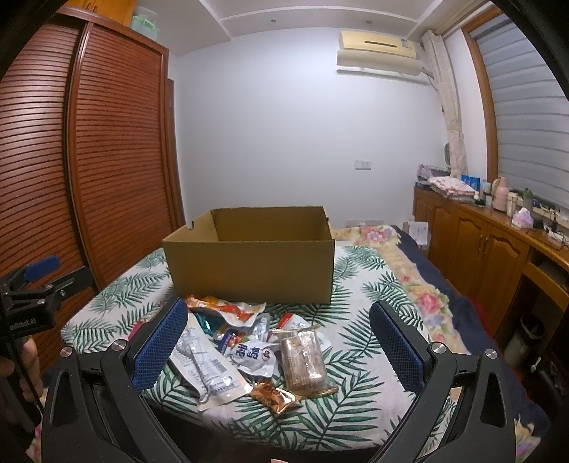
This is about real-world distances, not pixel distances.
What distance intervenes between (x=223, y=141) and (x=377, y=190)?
5.462ft

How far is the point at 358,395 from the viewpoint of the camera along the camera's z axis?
19.4 centimetres

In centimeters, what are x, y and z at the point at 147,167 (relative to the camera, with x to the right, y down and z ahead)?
(-75.1, -39.2, 104.3)

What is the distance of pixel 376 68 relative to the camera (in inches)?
60.89

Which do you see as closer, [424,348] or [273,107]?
[424,348]

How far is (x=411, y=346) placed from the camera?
68 mm

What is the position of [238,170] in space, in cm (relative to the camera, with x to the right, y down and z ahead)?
(-42.3, -68.7, 217.6)

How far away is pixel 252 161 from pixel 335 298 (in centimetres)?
198.5

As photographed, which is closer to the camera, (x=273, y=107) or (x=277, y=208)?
(x=277, y=208)

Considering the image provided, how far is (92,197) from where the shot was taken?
26.65 inches

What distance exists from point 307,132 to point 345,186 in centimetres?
65.4

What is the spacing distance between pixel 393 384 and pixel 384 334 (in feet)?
0.625

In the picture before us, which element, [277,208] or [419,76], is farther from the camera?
[419,76]

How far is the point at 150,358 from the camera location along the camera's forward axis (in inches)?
2.74

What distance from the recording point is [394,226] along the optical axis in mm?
1464

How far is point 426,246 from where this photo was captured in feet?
5.604

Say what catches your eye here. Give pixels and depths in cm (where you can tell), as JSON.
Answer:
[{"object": "clear-wrapped brown cake bar", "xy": [302, 359]}, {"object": "box", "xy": [249, 270], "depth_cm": 36.2}, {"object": "orange packet", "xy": [227, 306], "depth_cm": 33.4}, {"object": "copper foil packet", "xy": [273, 395], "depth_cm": 19.3}, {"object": "white pouch", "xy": [206, 370], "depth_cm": 22.2}]

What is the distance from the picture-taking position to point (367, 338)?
0.284 m
